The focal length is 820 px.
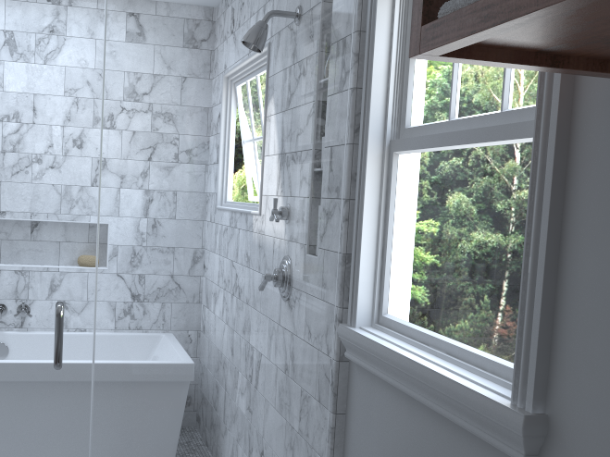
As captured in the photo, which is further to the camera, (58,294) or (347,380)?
(58,294)

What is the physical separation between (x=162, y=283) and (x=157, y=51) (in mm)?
2139

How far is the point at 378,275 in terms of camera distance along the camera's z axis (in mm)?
2352

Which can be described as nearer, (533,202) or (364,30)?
(533,202)

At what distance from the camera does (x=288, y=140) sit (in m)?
6.02

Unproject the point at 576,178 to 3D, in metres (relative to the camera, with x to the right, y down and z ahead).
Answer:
(0.46, -0.09, 1.44)

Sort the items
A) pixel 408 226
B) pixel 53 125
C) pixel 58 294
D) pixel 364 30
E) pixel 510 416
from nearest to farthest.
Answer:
1. pixel 510 416
2. pixel 364 30
3. pixel 408 226
4. pixel 58 294
5. pixel 53 125

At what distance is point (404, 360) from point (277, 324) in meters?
3.46

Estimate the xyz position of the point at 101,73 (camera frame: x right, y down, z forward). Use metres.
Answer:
(-1.72, -1.31, 6.94)

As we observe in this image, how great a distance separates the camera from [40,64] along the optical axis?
6764mm

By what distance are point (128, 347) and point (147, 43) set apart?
2745mm

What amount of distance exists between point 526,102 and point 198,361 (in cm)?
846

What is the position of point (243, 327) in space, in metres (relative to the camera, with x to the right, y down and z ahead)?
(-0.43, 0.70, 5.72)

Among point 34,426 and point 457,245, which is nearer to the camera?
point 34,426

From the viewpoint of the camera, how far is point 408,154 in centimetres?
510

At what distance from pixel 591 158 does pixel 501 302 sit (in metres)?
11.5

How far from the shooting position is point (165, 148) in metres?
6.93

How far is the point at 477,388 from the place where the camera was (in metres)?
1.66

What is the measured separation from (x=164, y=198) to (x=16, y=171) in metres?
1.19

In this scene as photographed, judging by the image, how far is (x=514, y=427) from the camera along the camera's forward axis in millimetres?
1487

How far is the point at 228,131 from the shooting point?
6931 millimetres

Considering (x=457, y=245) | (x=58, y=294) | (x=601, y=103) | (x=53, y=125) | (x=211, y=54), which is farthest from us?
(x=457, y=245)

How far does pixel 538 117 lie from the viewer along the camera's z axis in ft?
5.00
